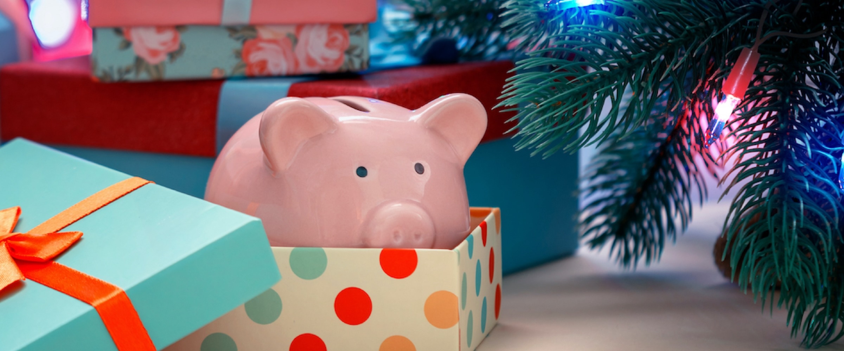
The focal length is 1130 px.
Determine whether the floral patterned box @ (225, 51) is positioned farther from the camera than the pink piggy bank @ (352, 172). Yes
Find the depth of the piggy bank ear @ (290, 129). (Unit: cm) 47.4 cm
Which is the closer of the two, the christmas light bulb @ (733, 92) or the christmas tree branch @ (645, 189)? The christmas light bulb
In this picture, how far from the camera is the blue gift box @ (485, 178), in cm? 60.4 cm
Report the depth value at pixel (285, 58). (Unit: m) 0.592 m
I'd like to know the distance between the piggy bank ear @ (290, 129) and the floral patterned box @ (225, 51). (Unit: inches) 5.1 in
